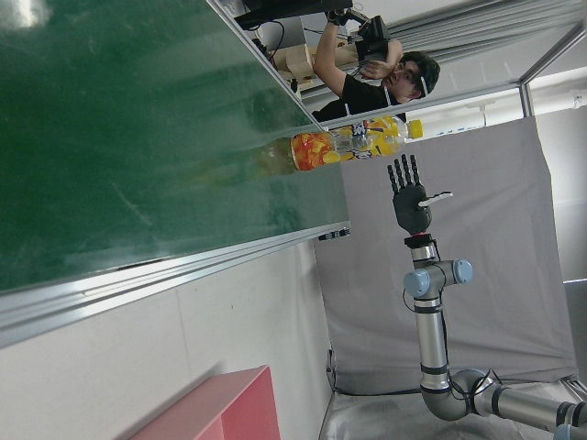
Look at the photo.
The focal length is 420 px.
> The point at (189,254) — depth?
Maybe 11.7 inches.
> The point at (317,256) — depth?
Maybe 70.2 inches.
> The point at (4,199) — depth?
Maybe 6.3 inches.
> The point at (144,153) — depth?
Maybe 10.2 inches.
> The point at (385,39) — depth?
Maybe 78.7 inches.
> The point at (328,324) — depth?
Maybe 70.5 inches.
